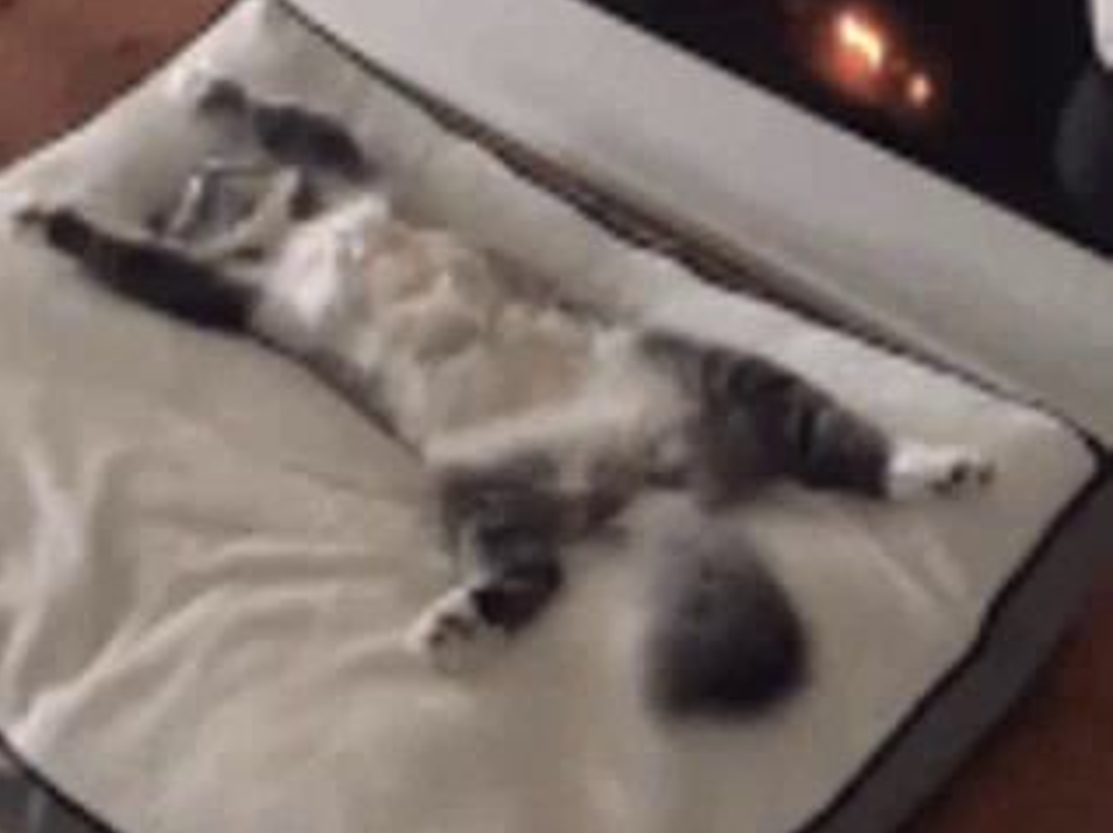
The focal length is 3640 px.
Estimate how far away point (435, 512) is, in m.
2.214
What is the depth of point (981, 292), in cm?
241.7
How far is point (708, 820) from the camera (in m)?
2.022
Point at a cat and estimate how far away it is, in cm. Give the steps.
Position in the image: (502, 397)
Endpoints: (26, 208), (803, 628)
Size in the image = √((803 - 26)² + (628 - 208)²) = 883 px
True size ≈ 55.0 cm
Distance from the camera = focal length × true size / size in the image = 3640 × 55.0 / 883 = 226.7 cm
